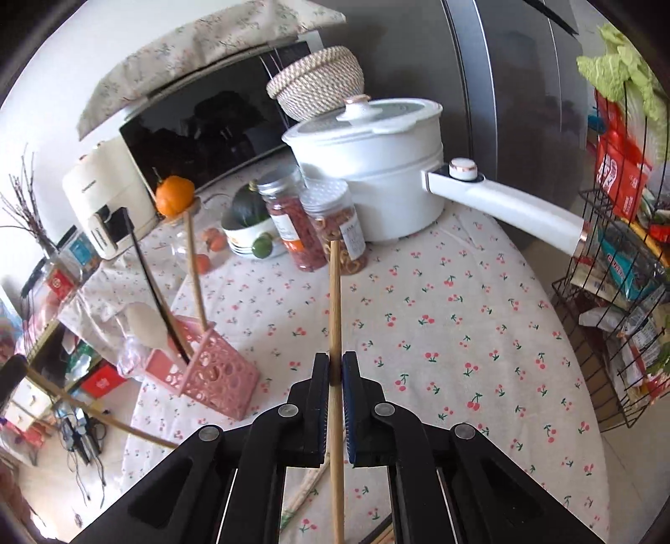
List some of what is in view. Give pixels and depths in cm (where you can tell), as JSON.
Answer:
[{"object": "wooden chopstick", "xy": [194, 272]}, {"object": "pink perforated holder", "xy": [213, 376], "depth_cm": 21.5}, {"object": "long handle", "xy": [510, 209], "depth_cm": 21.5}, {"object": "black chopstick", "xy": [153, 293], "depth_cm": 21.5}, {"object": "cherry-print tablecloth", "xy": [440, 317], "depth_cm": 27.0}, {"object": "white pot", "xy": [377, 167], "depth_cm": 27.1}]

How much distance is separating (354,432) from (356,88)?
0.463 metres

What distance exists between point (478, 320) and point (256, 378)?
25.8 cm

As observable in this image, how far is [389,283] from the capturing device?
1.056 ft

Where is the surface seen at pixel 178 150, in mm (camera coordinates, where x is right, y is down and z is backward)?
(-332, -303, -402)

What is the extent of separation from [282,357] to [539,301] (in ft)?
1.038

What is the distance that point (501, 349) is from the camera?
0.729ft

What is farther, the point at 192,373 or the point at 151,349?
the point at 151,349

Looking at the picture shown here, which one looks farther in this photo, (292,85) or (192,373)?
(292,85)

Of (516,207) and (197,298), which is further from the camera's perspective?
(516,207)

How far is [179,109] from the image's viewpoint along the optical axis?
0.347m

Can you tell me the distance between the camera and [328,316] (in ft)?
1.033

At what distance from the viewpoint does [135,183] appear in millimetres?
454

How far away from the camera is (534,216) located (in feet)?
0.640

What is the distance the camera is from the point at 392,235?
1.153 feet

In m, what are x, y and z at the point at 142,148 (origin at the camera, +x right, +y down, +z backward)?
(-0.403, -0.302, -0.352)

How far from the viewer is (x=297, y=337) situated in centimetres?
30.6

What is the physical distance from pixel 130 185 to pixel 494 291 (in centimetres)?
76.8
